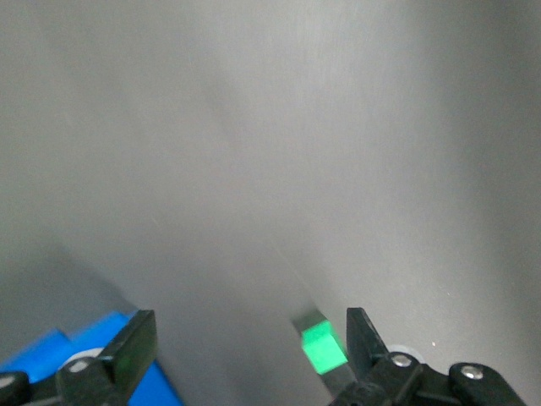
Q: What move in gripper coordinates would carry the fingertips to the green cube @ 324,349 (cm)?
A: 6.3 centimeters right, 10.1 centimeters down, 16.6 centimeters forward.
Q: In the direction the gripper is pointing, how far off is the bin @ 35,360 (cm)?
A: 12.5 centimeters.
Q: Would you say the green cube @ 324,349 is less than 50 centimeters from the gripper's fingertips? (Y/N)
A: Y.
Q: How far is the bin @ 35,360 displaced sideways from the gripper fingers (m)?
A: 0.207 meters left.
